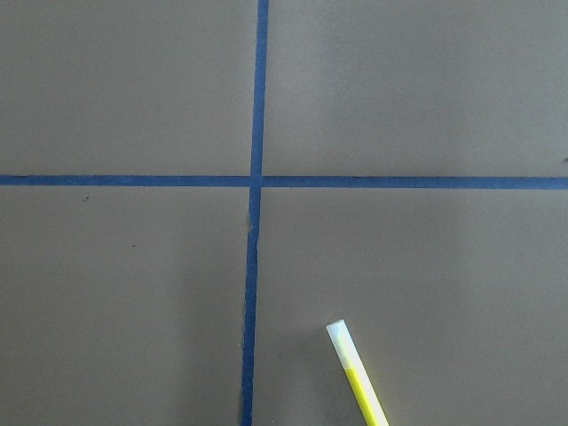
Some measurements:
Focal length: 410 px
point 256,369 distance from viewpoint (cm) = 34.8
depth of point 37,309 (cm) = 37.7
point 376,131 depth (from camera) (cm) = 35.8
